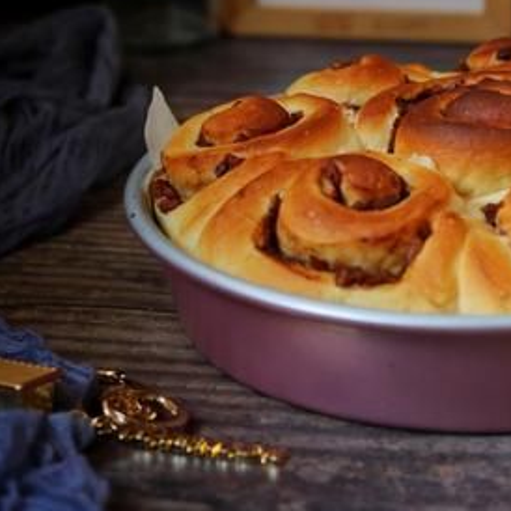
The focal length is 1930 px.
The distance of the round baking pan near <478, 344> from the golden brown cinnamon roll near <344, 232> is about 5.4 cm.
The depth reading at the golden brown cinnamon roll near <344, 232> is 58.3 cm.
